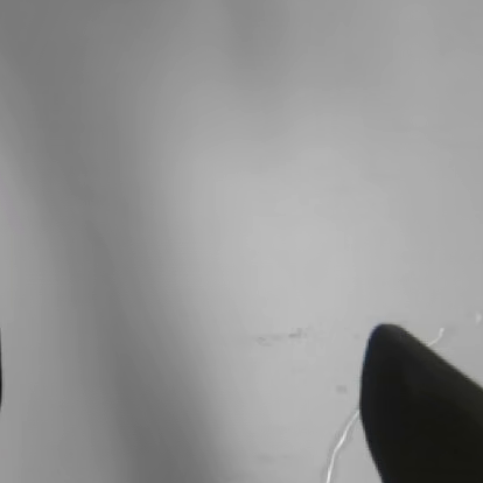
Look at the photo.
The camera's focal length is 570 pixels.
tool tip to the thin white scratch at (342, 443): 17.2 cm
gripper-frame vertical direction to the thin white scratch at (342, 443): down
